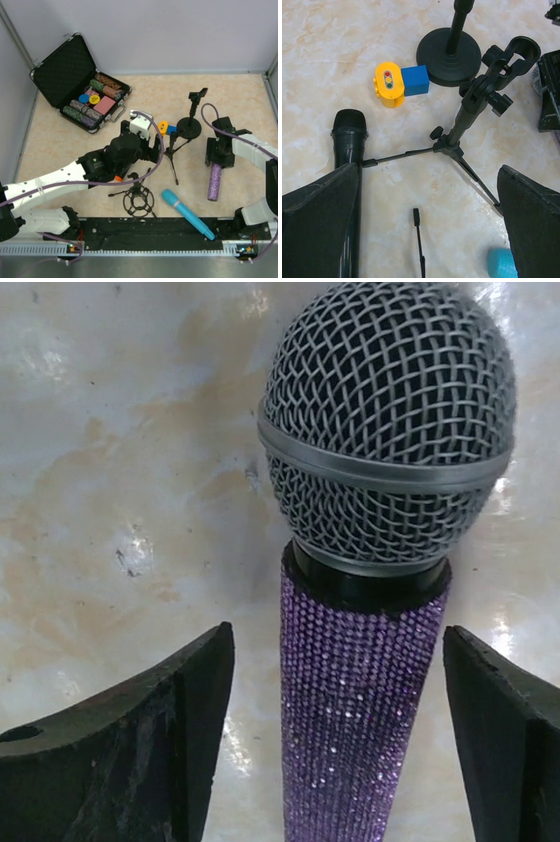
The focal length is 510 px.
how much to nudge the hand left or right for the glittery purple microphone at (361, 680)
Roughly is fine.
right by 6mm

